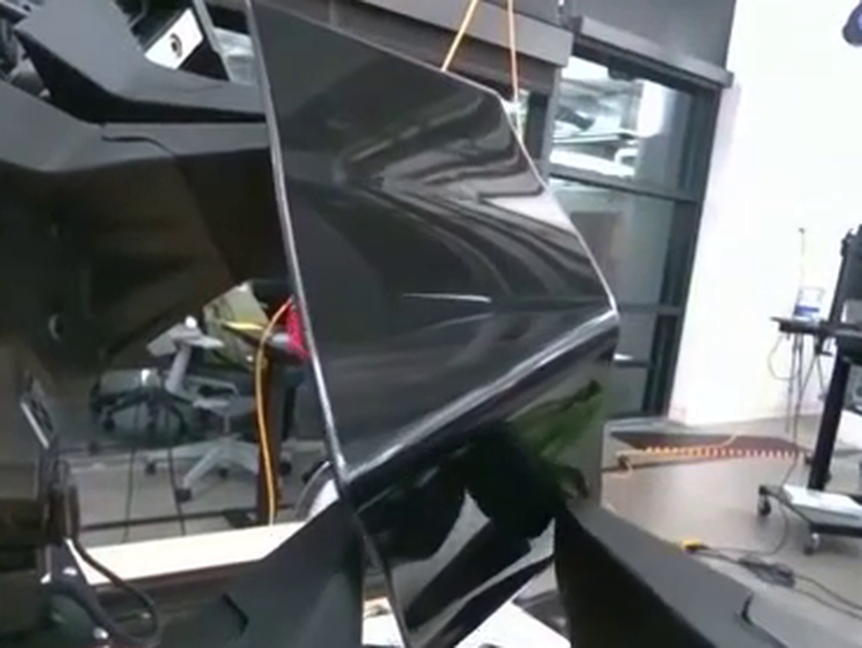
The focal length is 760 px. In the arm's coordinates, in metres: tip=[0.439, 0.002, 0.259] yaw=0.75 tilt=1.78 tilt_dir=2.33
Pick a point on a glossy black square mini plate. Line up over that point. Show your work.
Glossy black square mini plate: pixel (432, 283)
Going straight down, the gripper lands at: (472, 525)
Offset right in the image ≈ -0.007 m
Offset up in the image ≈ 0.001 m
Image right, in the arm's axes = (cos(yaw), sin(yaw)) = (cos(0.75), sin(0.75)) = (0.732, 0.682)
Image up, in the arm's axes = (-sin(yaw), cos(yaw)) = (-0.682, 0.732)
Move = offset right × image right + offset up × image up = -0.007 × (0.732, 0.682) + 0.001 × (-0.682, 0.732) = (-0.006, -0.004) m
Target = tip + move = (0.439, 0.002) + (-0.006, -0.004) = (0.433, -0.002) m
Distance to move = √((-0.006)² + (-0.004)²) = 0.007 m
Lined up before the move (within 0.02 m)? 0.007 < 0.02, so yes
